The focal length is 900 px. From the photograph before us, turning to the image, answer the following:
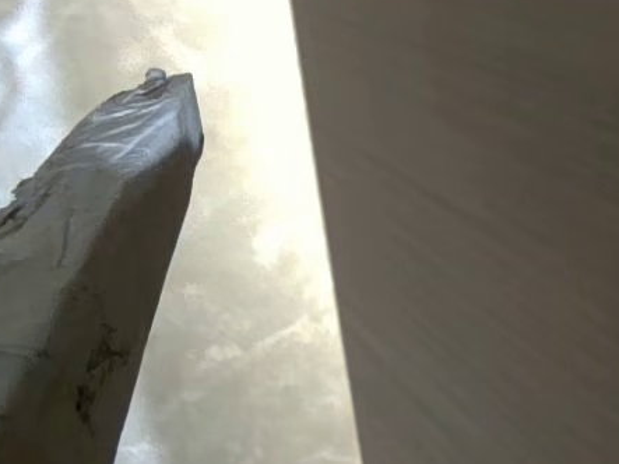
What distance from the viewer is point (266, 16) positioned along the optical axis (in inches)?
21.14

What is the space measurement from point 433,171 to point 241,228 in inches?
12.98

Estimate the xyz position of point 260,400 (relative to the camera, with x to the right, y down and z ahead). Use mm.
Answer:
(-28, 110, 619)

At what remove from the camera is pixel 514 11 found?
195 millimetres

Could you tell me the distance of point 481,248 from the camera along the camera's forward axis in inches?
9.56

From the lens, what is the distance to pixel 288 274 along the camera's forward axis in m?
0.60

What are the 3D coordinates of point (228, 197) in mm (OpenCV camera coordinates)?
(-46, -21, 566)

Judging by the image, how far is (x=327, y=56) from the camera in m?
0.30

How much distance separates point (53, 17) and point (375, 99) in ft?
0.90

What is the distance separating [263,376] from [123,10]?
0.815 ft

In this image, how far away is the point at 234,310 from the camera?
591mm

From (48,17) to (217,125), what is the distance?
0.11 m

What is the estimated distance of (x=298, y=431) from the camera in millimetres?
638

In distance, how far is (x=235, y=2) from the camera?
0.53m

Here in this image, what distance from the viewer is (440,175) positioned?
0.25 m

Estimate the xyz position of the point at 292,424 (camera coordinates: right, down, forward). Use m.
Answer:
(-0.008, 0.129, 0.634)
